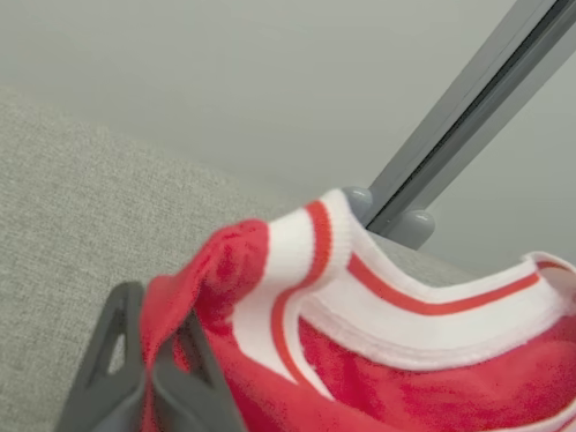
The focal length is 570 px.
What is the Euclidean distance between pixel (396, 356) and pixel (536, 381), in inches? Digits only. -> 2
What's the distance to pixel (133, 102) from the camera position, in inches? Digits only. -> 22
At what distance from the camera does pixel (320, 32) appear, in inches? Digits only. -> 21
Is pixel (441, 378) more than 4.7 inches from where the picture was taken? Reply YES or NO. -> YES
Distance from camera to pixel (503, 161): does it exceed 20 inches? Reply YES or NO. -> YES
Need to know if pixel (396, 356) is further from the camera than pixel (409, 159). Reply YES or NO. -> NO
